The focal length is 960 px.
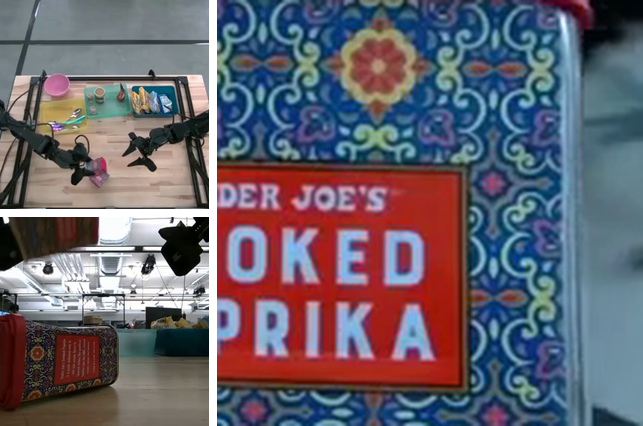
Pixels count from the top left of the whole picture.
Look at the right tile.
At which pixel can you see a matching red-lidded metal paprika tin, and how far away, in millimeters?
(265,341), 84 millimeters

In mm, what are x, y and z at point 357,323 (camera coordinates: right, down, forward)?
(-7, 10, 86)

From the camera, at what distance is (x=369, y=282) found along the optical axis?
0.287 feet

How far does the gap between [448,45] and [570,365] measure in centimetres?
3.1

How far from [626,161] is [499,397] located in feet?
8.138

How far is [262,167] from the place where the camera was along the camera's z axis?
87mm

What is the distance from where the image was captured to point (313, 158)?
8.8 cm

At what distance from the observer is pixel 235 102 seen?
8.7cm

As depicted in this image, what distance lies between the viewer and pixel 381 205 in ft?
0.292

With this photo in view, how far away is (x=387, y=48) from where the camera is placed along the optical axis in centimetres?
9.2

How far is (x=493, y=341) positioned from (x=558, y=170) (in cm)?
1.7

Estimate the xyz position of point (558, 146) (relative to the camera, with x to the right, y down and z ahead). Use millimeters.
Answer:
(11, -6, 95)

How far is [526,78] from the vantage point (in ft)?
0.312

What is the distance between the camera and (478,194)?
0.300ft
